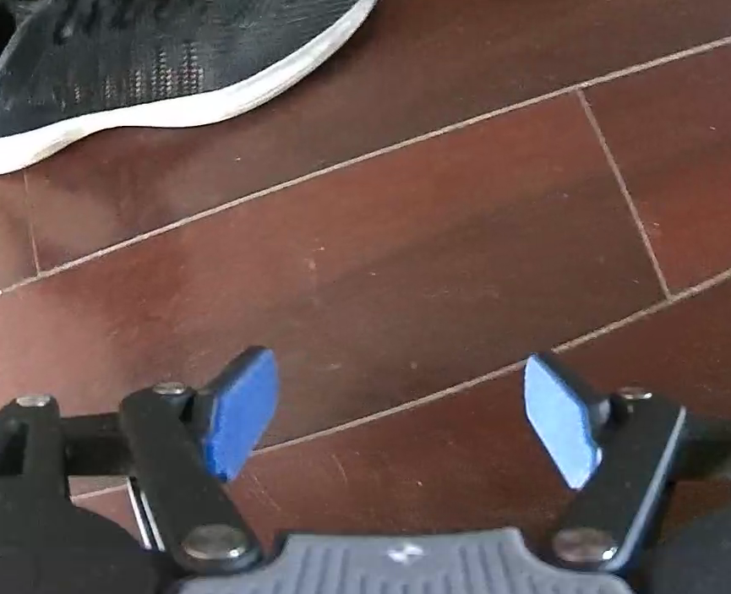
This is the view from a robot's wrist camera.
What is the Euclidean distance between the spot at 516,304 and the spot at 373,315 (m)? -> 0.064 m
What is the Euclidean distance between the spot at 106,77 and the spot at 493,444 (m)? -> 0.235 m
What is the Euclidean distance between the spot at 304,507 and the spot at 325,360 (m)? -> 0.067 m
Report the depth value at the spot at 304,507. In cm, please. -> 27.0 cm
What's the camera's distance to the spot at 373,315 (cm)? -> 28.2 cm
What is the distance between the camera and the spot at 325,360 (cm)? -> 28.0 cm
